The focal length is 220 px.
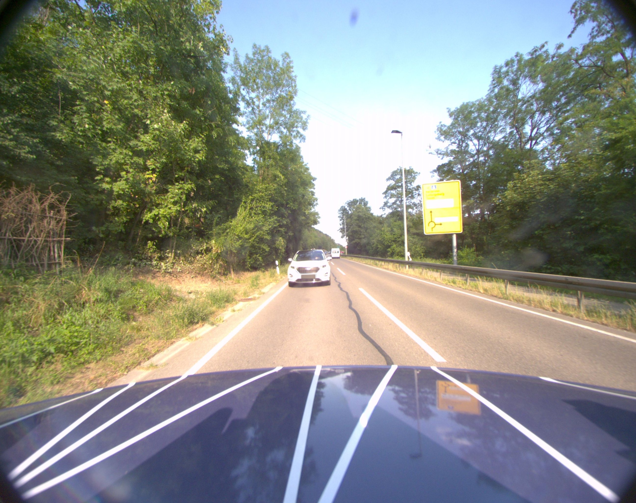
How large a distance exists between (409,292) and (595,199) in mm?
7185

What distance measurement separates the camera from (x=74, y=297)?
4485mm

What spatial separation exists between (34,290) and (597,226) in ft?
48.7

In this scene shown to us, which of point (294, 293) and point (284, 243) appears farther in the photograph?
point (284, 243)

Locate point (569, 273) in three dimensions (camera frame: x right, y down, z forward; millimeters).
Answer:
(9273, 722, 8283)

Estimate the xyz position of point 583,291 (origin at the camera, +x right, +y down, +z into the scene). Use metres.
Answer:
(5.90, 0.83, 4.98)

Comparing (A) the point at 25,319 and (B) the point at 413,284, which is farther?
(B) the point at 413,284

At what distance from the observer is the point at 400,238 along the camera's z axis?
3112 centimetres

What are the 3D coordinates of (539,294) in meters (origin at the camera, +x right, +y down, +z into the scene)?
(7.94, 1.46, 8.05)

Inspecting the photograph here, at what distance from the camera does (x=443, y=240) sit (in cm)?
4034

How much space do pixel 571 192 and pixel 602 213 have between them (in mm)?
1567

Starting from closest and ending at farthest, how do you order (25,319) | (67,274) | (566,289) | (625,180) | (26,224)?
(25,319) < (26,224) < (566,289) < (67,274) < (625,180)

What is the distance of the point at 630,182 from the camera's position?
717 centimetres

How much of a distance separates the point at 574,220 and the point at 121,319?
14.7m

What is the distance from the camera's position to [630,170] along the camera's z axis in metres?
7.14

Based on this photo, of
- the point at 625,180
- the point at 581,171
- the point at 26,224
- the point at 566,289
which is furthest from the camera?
the point at 581,171

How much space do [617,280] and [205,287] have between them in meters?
15.3

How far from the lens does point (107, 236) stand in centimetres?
845

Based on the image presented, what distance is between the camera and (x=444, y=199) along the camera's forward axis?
14342 mm

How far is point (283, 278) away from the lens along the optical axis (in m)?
14.7

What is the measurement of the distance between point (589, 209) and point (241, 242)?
47.1ft

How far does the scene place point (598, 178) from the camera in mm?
7921

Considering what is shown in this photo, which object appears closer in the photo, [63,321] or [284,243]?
[63,321]
